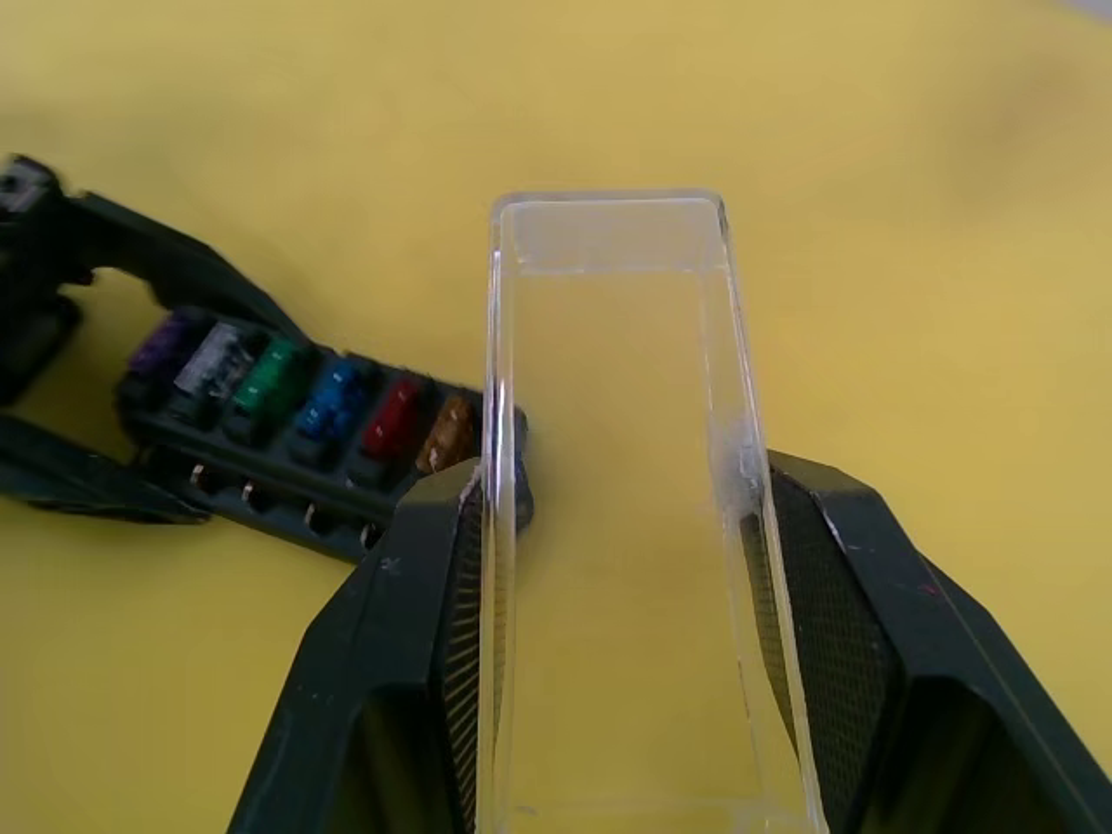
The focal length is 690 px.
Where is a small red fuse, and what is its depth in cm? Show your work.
Location: (388, 435)
Edge pixels: (374, 457), (420, 381)
Size in the image = √((420 - 374)² + (457 - 381)²) = 89 px
True size ≈ 2.1 cm
Depth = focal length × true size / size in the image = 690 × 2.1 / 89 = 16.3 cm
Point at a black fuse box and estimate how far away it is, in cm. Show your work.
Location: (291, 469)
Edge pixels: (264, 530), (321, 346)
Size in the image = √((321 - 264)² + (530 - 346)²) = 193 px
True size ≈ 4.8 cm
Depth = focal length × true size / size in the image = 690 × 4.8 / 193 = 17.2 cm
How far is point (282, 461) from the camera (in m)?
0.16
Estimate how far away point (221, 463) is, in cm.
16.6
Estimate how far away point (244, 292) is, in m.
0.19
